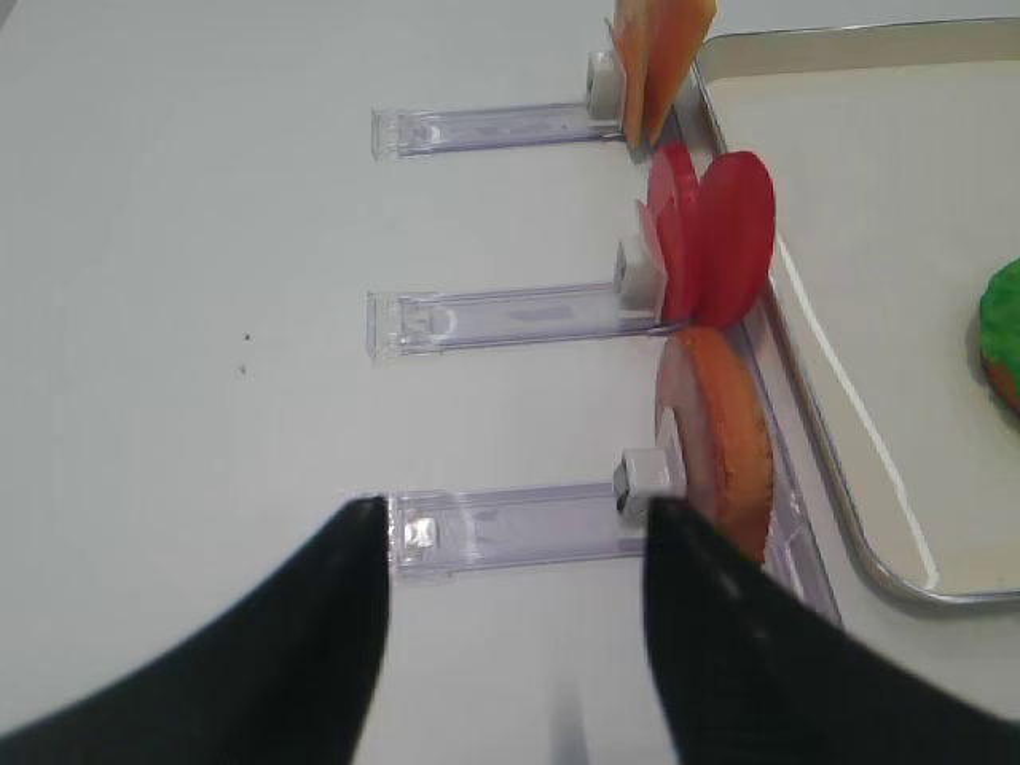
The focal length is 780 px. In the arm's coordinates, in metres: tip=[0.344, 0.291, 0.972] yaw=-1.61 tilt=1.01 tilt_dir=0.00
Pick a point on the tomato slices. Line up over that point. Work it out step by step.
Tomato slices: pixel (716, 241)
Going straight down, the gripper lands at: (548, 756)
Gap right in the image ≈ 0.083 m
Gap up in the image ≈ 0.194 m
Image right, in the arm's axes = (cos(yaw), sin(yaw)) = (cos(-1.61), sin(-1.61)) = (-0.039, -0.999)
Image up, in the arm's axes = (-sin(yaw), cos(yaw)) = (0.999, -0.039)
Move = gap right · image right + gap up · image up = 0.083 · (-0.039, -0.999) + 0.194 · (0.999, -0.039) = (0.191, -0.090) m
Goal = tip + move = (0.344, 0.291) + (0.191, -0.090) = (0.535, 0.201) m
Length of the move = √(0.191² + (-0.090)²) = 0.211 m
Already lined up (within 0.02 m)? 0.211 ≥ 0.02, so no
